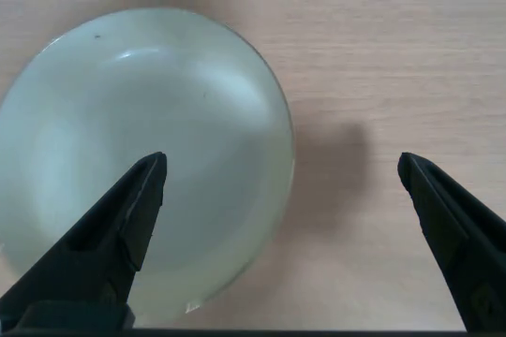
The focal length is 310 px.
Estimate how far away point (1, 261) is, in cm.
16.0
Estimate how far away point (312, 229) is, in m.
0.15
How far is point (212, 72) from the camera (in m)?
0.17
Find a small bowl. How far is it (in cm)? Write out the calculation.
Location: (151, 94)
Opposite edges: (4, 99), (280, 217)
Size in the image = √((280 - 4)² + (217 - 99)²) = 300 px
Real size ≈ 16.3 cm
Depth = focal length × real size / size in the image = 310 × 16.3 / 300 = 16.8 cm
